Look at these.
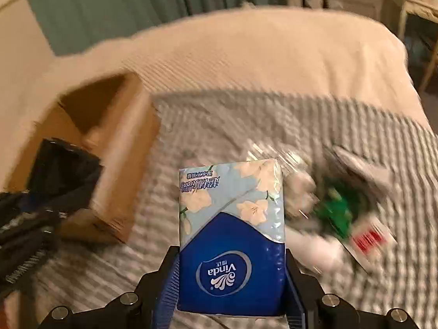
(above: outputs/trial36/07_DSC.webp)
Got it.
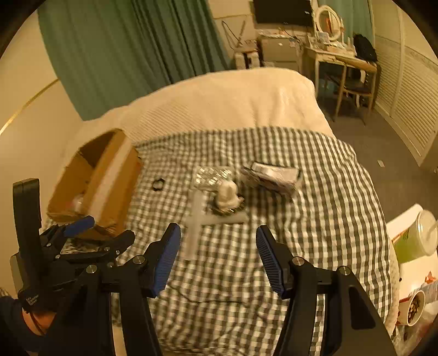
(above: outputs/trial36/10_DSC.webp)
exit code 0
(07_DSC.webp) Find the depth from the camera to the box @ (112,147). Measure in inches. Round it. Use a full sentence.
The distance from the camera to the box @ (112,147) is 12 inches.
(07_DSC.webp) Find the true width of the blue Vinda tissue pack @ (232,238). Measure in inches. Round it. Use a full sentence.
Edge to edge, the blue Vinda tissue pack @ (232,238) spans 2 inches.
